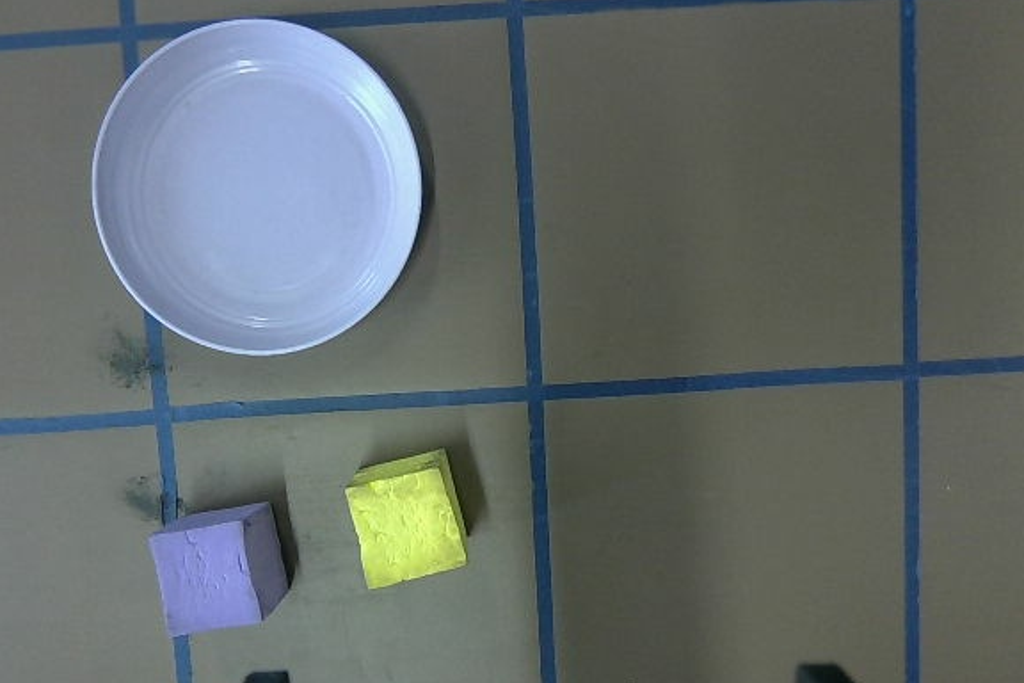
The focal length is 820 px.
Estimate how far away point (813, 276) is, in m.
0.522
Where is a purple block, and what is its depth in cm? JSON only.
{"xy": [221, 568], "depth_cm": 47.9}
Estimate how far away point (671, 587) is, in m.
0.538
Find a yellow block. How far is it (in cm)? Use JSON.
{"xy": [402, 500], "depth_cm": 47.7}
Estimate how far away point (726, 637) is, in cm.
54.0
